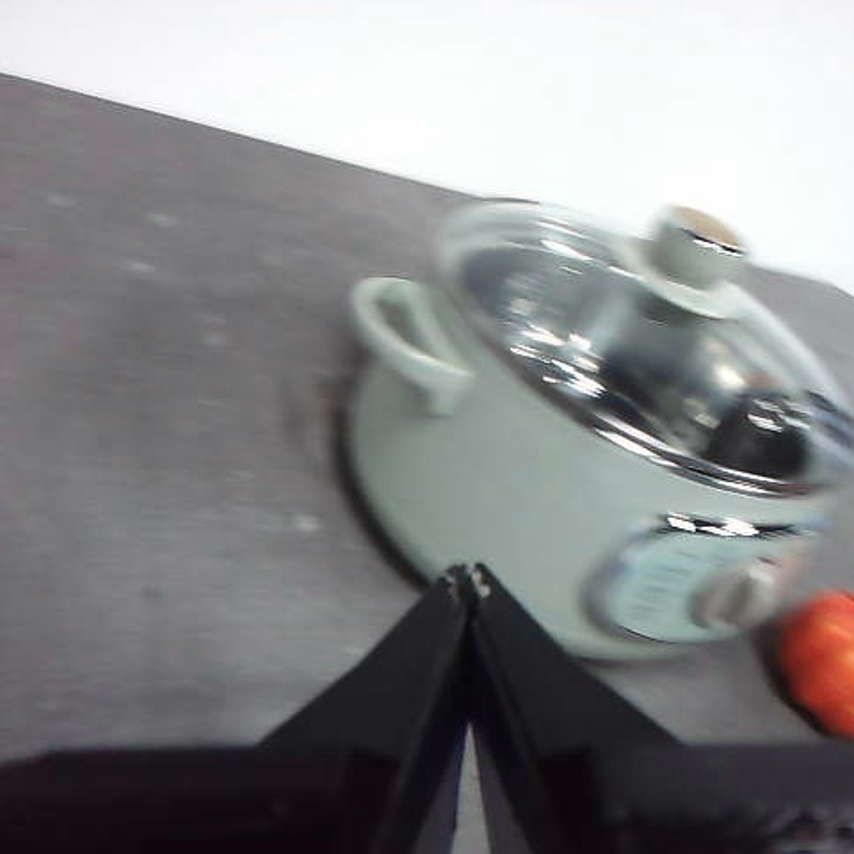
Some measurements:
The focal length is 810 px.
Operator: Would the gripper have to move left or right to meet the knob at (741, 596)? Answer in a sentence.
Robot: I'm going with right.
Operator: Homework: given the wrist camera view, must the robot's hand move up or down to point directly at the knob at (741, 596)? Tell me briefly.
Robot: In the picture, down.
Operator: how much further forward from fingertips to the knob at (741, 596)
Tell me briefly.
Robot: 18.1 cm or so.
